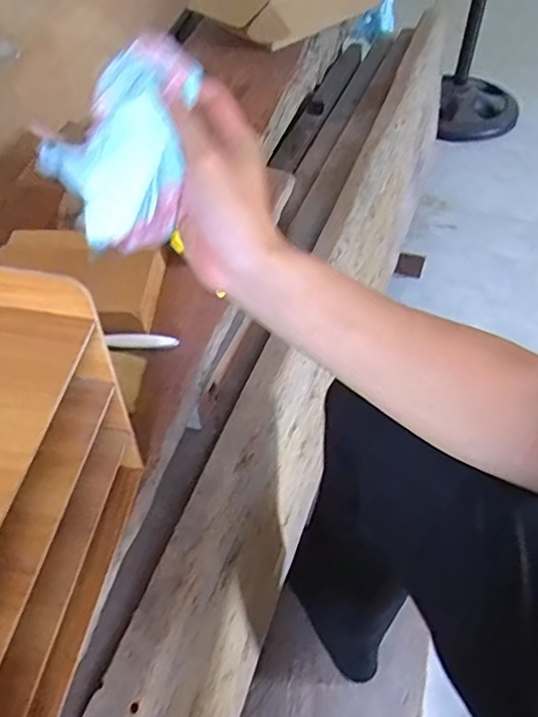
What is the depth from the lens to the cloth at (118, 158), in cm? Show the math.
Edges: (133, 41), (132, 252)
Actual size parallel to the image plane ≈ 13.5 cm
Apparent size = √((133 − 132)² + (252 − 41)²) = 211 px
Focal length ≈ 580 px
Depth = focal length × actual size / apparent size = 580 × 13.5 / 211 = 37.1 cm
